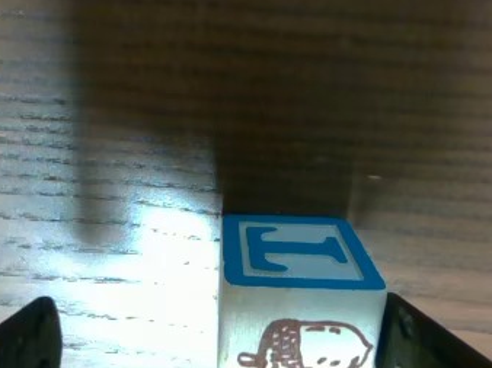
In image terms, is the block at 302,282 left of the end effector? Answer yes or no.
no
